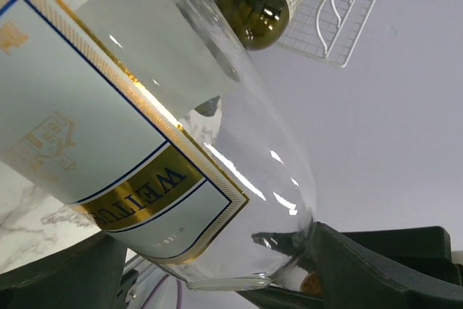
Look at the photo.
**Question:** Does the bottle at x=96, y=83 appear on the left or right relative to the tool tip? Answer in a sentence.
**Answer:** I'd say left.

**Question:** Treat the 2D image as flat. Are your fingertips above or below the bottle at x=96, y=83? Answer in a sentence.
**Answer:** In the 2D image, the fingertips are below the bottle at x=96, y=83.

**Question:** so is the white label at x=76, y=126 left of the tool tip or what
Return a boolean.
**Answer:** true

